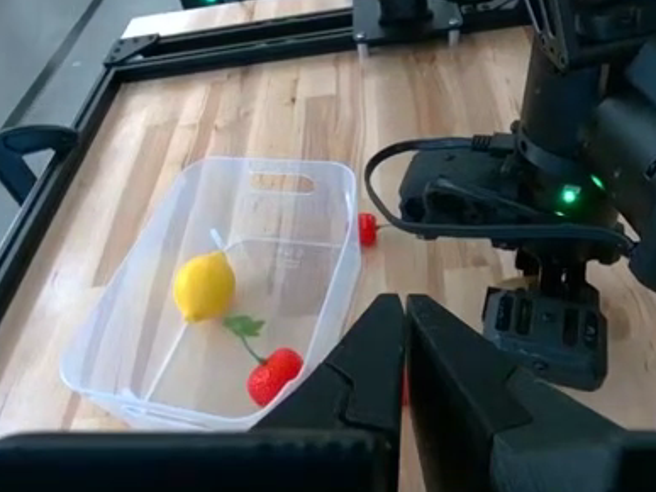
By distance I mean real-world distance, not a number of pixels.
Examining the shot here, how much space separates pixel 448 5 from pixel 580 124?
0.46 metres

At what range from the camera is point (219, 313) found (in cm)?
43.3

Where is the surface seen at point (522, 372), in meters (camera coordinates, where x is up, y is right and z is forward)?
(-0.017, 0.026, 0.072)

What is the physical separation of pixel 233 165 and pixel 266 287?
16.3 centimetres

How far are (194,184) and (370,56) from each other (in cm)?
26.5

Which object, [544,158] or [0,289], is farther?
[0,289]

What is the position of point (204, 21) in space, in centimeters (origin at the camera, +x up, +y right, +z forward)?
(31.3, -17.1, 76.5)

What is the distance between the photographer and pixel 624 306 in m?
0.37

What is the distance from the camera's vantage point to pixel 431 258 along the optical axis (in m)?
0.43

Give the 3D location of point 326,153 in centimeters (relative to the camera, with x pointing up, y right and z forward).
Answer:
(9.2, -0.1, 54.5)

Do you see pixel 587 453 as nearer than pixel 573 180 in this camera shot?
Yes

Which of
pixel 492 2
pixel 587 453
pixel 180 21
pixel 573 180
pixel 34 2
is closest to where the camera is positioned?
pixel 587 453

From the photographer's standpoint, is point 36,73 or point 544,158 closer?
point 544,158

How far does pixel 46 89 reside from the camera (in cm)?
263.2

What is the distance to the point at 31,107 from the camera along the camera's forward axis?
8.359ft

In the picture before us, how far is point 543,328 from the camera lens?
29.8 centimetres

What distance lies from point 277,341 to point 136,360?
0.11 metres

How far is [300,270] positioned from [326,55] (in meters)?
0.34

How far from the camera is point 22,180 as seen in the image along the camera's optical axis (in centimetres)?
60.6

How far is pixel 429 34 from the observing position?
0.63 meters

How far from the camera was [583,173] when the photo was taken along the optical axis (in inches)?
9.99

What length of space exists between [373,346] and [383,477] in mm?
44

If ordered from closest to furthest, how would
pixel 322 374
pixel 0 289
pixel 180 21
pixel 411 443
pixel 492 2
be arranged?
1. pixel 322 374
2. pixel 411 443
3. pixel 0 289
4. pixel 492 2
5. pixel 180 21
